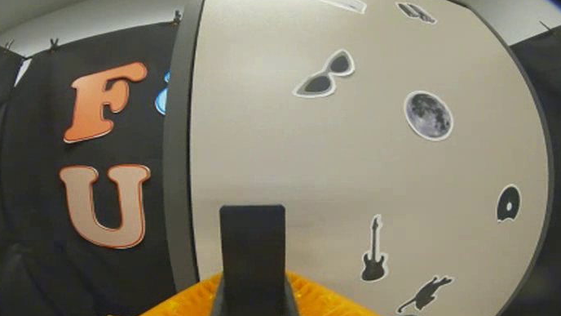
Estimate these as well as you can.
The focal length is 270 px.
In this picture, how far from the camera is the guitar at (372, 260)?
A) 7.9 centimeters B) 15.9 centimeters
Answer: B)
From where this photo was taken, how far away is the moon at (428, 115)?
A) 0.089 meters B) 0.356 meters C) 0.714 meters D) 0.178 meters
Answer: D)
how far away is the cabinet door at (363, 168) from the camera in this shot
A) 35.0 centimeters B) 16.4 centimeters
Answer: B)
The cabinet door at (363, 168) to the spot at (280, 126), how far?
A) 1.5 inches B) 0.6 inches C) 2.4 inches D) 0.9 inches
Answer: C)
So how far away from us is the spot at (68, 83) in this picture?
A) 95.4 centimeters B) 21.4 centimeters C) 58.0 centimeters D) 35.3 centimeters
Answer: C)
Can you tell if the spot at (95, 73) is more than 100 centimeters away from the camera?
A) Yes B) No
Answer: B)
